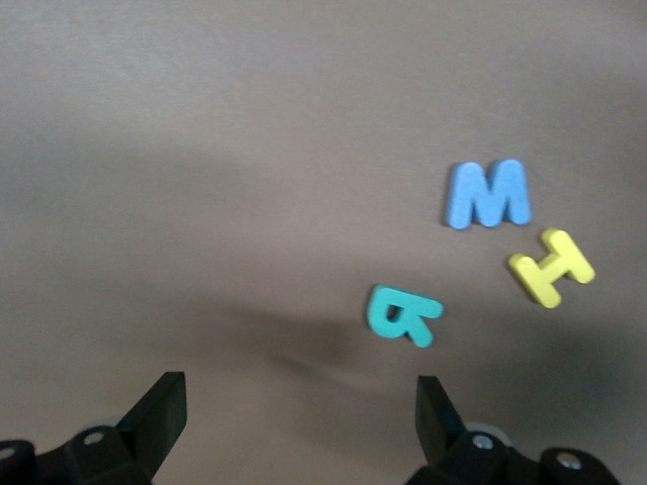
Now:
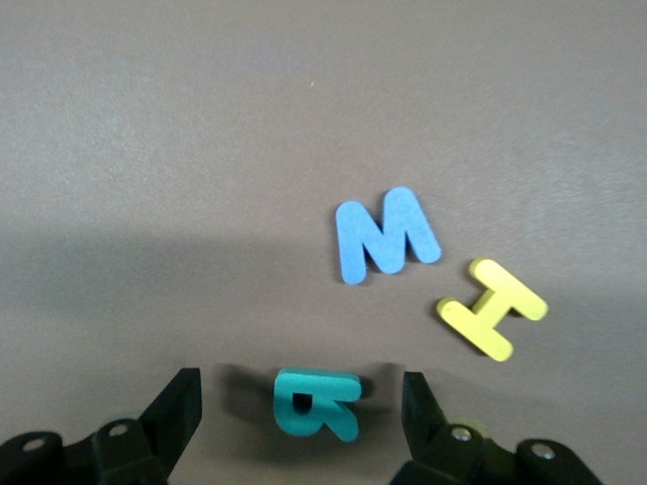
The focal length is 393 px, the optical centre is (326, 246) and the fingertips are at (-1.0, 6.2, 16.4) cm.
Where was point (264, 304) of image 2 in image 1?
[379, 232]
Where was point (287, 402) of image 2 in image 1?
[381, 310]
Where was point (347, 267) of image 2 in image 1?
[455, 215]
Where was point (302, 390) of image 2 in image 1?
[395, 303]
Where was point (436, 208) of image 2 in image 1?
[533, 182]
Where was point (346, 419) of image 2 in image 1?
[424, 331]
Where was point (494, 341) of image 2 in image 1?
[549, 292]
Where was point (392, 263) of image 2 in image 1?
[491, 218]
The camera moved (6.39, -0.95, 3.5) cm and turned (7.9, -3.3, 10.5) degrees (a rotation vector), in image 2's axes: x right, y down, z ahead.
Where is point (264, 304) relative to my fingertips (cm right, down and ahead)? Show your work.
Same point in image 1: (379, 232)
Lens distortion: small
Without the rotation = (379, 232) rotated by (-7.9, 3.3, -10.5) degrees = (404, 274)
Shift in x = 404 - 264 = 140 px
Pixels from centre = 404 - 326 = 78 px
Depth = (focal length * move right - pixels from centre * move ahead) / shift = (393 * 6.39 - 78 * 3.5) / 140 = (2511.27 - 273) / 140 = 2238.27 / 140 = 16.0 cm
Right of the camera = (x - centre x) * depth / focal length = (264 - 326) * 16.0 / 393 = -2.5 cm
Down from the camera = (y - centre y) * depth / focal length = (304 - 246) * 16.0 / 393 = 2.4 cm
Offset = (right, down, depth) - fingertips = (-2.5, 2.4, 16.0) - (-1.0, 6.2, 16.4) = (-1.5, -3.8, -0.4) cm
Between the fingers? no
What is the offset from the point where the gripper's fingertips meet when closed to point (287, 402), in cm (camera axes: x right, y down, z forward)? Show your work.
Same point in image 1: (381, 310)
Lens distortion: small
Without the rotation = (381, 310) rotated by (-7.9, 3.3, -10.5) degrees = (423, 354)
Shift in x = 423 - 287 = 136 px
Pixels from centre = 423 - 326 = 97 px
Depth = (focal length * move right - pixels from centre * move ahead) / shift = (393 * 6.39 - 97 * 3.5) / 136 = (2511.27 - 339.5) / 136 = 2171.77 / 136 = 16.0 cm
Right of the camera = (x - centre x) * depth / focal length = (287 - 326) * 16.0 / 393 = -1.6 cm
Down from the camera = (y - centre y) * depth / focal length = (402 - 246) * 16.0 / 393 = 6.4 cm
Offset = (right, down, depth) - fingertips = (-1.6, 6.4, 16.0) - (-1.0, 6.2, 16.4) = (-0.6, 0.2, -0.4) cm
Between the fingers? yes
